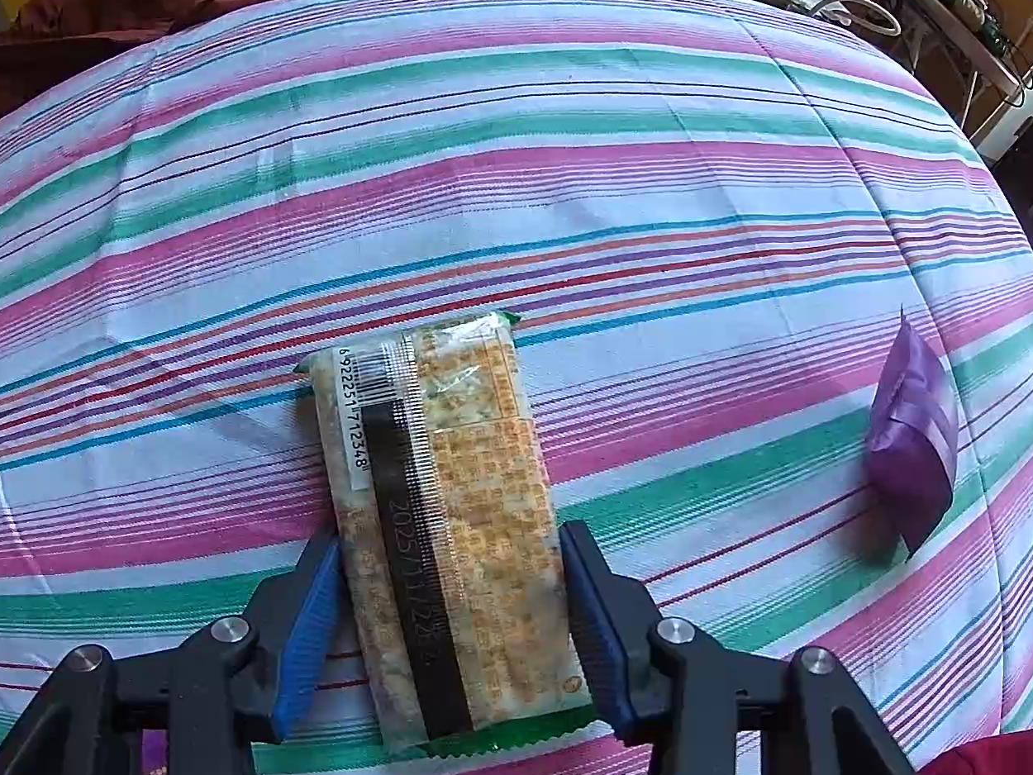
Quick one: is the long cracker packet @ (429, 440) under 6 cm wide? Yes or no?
Yes
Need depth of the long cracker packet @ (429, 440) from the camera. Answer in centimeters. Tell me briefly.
Relative to the camera, the long cracker packet @ (429, 440) sits at a depth of 11.5 cm.
